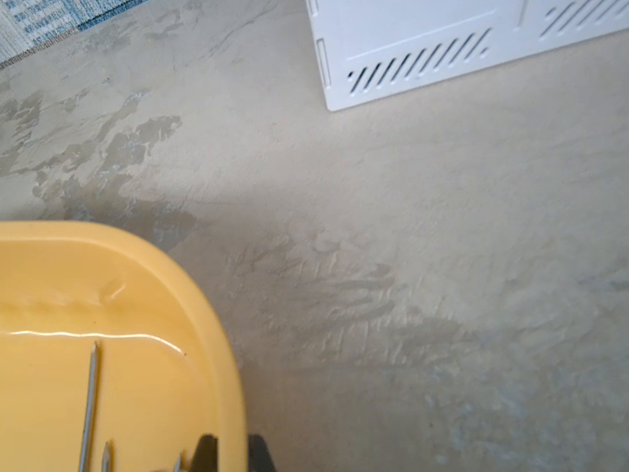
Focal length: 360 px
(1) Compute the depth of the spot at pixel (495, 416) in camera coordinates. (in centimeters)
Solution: About 12.6 cm
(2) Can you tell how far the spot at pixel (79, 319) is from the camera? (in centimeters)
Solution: About 14.1 cm
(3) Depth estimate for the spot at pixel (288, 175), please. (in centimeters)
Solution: About 19.0 cm
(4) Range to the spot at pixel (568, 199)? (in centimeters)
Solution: About 15.8 cm
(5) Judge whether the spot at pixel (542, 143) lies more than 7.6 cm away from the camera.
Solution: Yes
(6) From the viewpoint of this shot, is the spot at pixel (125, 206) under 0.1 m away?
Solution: No
